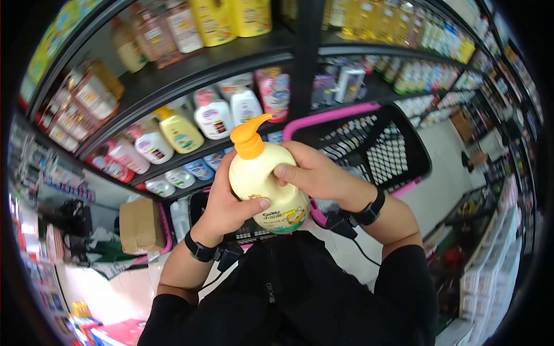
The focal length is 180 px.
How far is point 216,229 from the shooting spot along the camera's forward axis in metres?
0.26

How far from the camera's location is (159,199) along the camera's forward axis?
35.12 inches

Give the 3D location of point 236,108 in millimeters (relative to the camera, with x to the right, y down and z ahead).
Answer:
(-138, -206, 558)

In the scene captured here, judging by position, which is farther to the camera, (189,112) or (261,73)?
(189,112)

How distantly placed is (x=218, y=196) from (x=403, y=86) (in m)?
1.01

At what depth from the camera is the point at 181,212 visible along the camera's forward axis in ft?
3.07

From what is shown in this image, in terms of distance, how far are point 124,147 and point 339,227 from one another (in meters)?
0.72

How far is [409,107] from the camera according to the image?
37.58 inches

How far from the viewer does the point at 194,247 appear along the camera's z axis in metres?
0.26

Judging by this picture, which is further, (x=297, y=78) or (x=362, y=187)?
(x=297, y=78)

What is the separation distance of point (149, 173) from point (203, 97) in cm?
47.6

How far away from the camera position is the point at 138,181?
653 millimetres

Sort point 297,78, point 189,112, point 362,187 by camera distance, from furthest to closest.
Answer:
point 189,112 → point 297,78 → point 362,187

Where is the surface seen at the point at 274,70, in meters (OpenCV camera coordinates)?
(-0.011, -0.300, 0.478)

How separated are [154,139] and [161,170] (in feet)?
0.73

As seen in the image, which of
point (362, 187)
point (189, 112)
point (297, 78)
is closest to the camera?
point (362, 187)

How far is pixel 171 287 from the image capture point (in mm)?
247

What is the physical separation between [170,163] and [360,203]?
73.6cm

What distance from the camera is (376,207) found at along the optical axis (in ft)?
0.84

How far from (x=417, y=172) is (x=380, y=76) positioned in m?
0.57

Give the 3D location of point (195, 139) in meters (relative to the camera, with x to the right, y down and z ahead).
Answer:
(-0.311, -0.117, 0.616)

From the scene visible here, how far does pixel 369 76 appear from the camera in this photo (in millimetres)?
815
